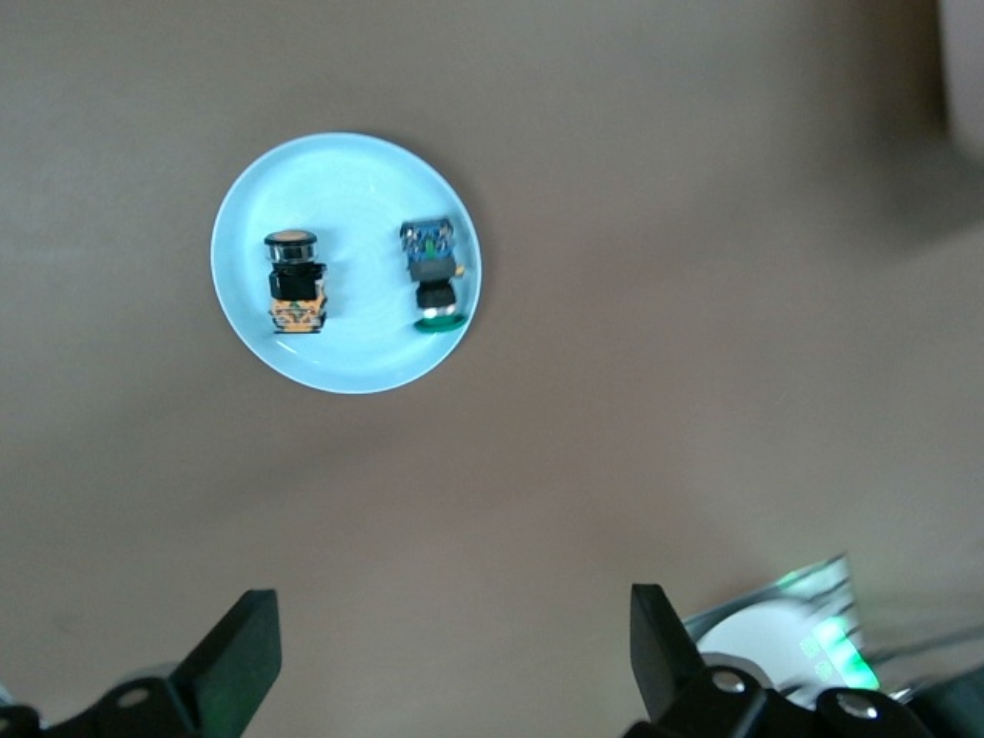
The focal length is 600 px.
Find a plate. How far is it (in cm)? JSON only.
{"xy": [346, 185], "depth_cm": 40.9}
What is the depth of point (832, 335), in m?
0.50
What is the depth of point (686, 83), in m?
0.41
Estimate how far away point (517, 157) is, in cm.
41.7
